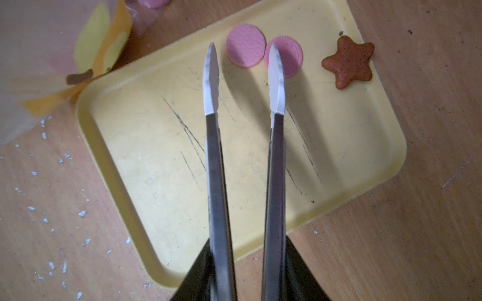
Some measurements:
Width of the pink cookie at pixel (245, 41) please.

Approximately 0.043 m.

